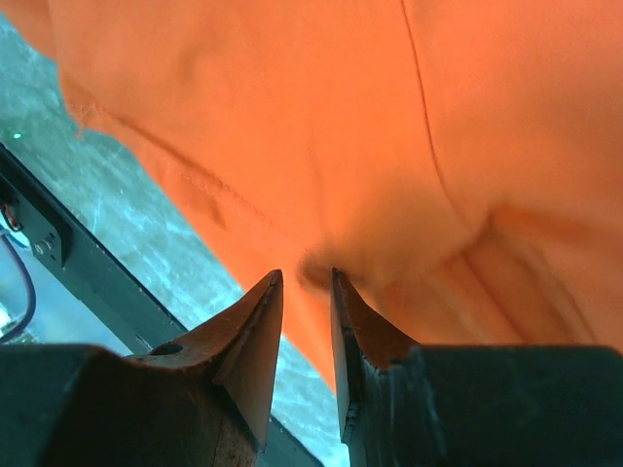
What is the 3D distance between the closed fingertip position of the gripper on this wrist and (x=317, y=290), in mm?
16

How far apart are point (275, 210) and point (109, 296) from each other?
9.69 inches

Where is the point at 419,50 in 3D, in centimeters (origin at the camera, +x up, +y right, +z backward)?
(4.5, 2.5, -9.4)

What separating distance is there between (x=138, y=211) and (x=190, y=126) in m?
0.097

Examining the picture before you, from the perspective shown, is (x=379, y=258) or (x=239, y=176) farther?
(x=239, y=176)

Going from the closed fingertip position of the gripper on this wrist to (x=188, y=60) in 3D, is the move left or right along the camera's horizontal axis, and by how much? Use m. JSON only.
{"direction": "left", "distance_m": 0.042}

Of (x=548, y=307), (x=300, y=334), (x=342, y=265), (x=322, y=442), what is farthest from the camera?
(x=322, y=442)

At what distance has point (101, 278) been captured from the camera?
0.316 m

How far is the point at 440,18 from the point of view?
8.7 cm

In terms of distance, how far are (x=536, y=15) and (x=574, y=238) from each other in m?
0.055

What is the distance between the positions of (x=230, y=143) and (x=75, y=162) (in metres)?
0.151

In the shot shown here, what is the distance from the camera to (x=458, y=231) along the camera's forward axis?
0.365 feet

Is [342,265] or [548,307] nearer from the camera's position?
[548,307]

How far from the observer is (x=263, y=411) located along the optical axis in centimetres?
10.9

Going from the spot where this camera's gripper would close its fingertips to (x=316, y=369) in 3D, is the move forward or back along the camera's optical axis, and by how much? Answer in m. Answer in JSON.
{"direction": "forward", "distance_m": 0.053}

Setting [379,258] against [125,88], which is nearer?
[379,258]

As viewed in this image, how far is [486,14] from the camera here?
0.268 ft

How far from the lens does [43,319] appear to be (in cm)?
51.8

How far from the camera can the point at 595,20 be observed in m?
0.074

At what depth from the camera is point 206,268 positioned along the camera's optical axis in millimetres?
220

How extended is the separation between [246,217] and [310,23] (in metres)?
0.085

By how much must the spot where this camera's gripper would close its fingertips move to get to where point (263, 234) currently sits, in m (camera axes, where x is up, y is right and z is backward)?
(0.017, -0.019, -0.016)

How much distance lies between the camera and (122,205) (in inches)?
9.35

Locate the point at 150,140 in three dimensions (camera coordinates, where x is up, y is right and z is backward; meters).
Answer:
(0.042, -0.077, -0.174)

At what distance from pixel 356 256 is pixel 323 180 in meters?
0.030

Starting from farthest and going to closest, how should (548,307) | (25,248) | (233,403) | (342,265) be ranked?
(25,248), (342,265), (548,307), (233,403)

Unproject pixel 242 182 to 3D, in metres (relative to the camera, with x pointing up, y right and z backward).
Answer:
(0.020, -0.032, -0.158)
